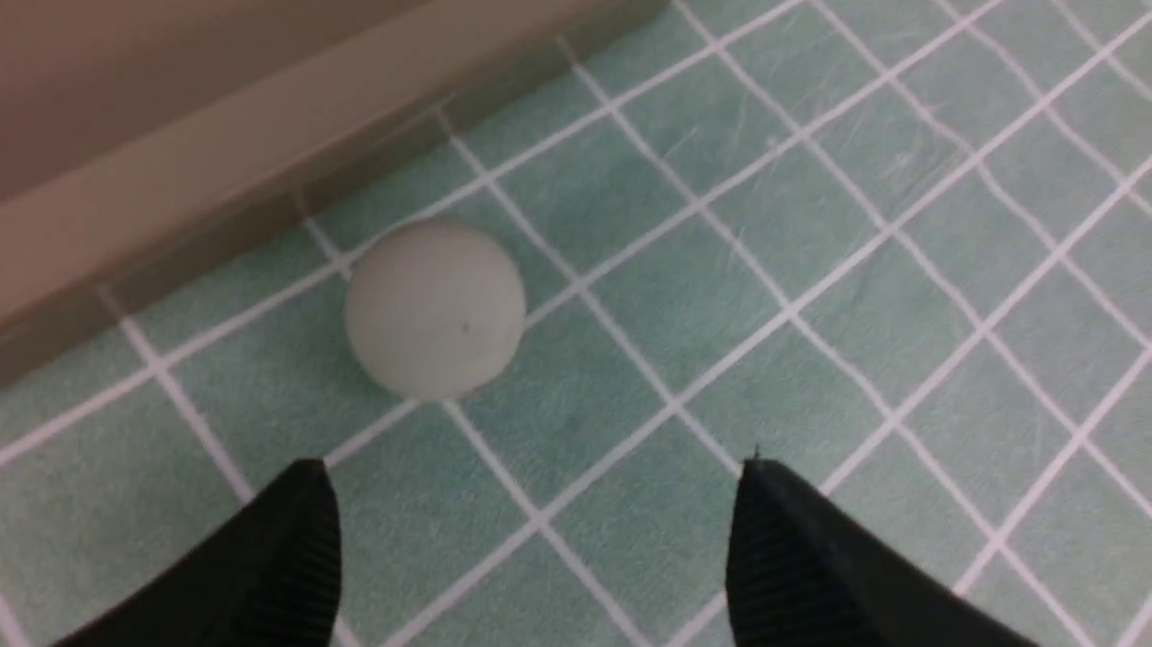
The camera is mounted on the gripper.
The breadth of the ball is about 0.04 m.
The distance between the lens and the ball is 0.18 m.
